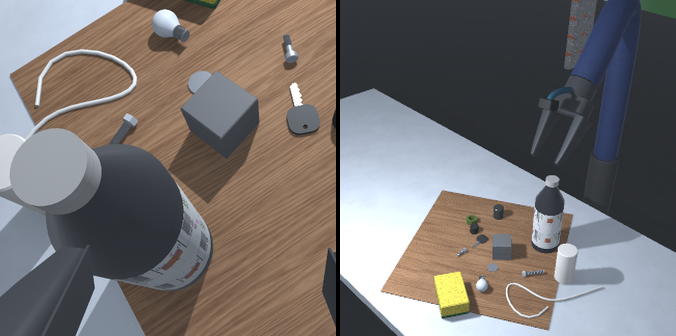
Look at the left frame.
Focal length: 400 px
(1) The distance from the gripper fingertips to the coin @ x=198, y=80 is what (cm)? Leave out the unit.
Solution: 27.9
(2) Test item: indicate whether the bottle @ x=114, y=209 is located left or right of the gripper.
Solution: left
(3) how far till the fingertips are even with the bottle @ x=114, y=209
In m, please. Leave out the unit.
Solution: 0.049
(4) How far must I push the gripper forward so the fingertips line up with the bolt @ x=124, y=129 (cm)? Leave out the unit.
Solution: 24.8
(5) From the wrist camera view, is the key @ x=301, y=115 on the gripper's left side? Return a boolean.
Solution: false
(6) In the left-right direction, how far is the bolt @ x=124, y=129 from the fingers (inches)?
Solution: 3.0 left
